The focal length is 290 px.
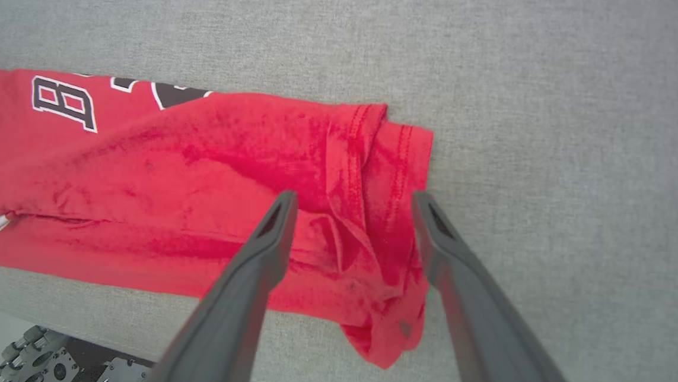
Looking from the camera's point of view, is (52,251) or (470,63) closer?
(470,63)

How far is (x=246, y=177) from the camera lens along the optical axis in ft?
0.583

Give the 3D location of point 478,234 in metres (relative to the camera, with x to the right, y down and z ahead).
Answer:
(0.079, 0.025, 0.161)

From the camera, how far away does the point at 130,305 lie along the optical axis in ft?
0.663

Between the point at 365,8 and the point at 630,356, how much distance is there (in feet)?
0.839

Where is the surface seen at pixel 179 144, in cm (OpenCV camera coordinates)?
(-10.0, -3.0, 18.3)

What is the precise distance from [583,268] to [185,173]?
0.239 meters

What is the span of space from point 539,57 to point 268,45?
6.66 inches

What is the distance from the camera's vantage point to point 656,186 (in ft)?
0.485

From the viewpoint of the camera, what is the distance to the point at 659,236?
0.146 meters

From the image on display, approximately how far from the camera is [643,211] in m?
0.148

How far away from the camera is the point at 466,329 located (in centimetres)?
6.5

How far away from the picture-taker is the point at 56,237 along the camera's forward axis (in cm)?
20.2

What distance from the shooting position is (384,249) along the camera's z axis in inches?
6.30

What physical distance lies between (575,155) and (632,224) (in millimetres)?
48

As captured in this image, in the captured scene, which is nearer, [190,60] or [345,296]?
[345,296]

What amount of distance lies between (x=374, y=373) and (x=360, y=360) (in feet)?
0.036

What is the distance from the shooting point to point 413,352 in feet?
0.544

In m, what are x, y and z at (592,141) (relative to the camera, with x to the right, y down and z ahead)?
(0.143, -0.028, 0.154)

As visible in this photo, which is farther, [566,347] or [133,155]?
[133,155]

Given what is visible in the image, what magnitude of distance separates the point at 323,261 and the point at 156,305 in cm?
12.4
